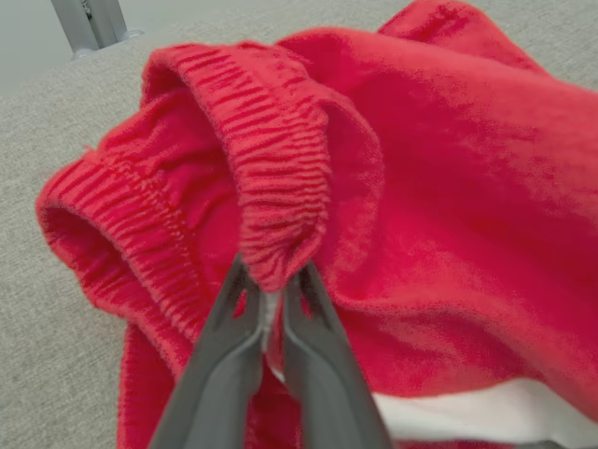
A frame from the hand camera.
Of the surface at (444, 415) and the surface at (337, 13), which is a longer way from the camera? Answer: the surface at (337, 13)
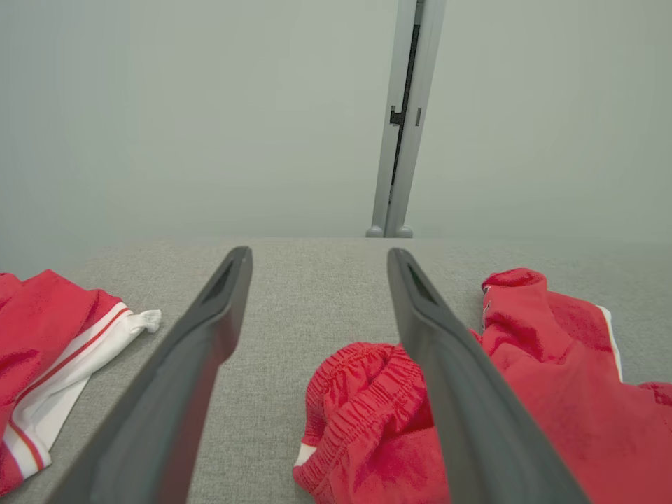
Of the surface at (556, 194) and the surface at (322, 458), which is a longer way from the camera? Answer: the surface at (556, 194)
